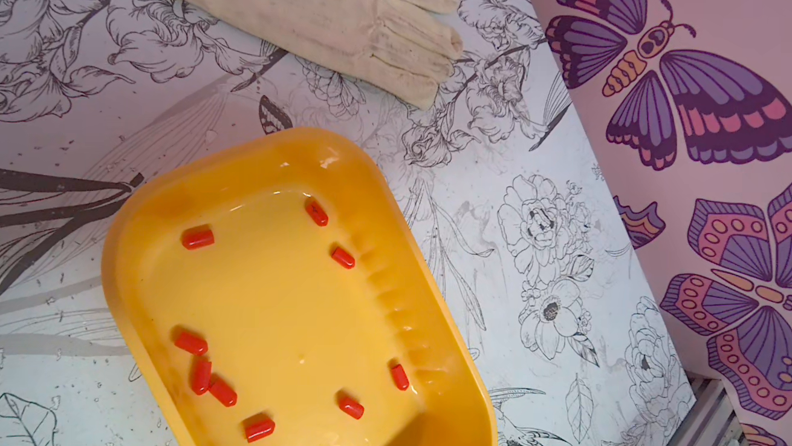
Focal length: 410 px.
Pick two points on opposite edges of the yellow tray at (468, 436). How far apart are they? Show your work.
True size: about 16.6 cm
Edges: (180, 445), (449, 313)
Size in pixels = sqrt((449 - 180)^2 + (445 - 313)^2) = 300 px
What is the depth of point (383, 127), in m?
0.352
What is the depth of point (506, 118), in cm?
42.8
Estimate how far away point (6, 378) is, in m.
0.212
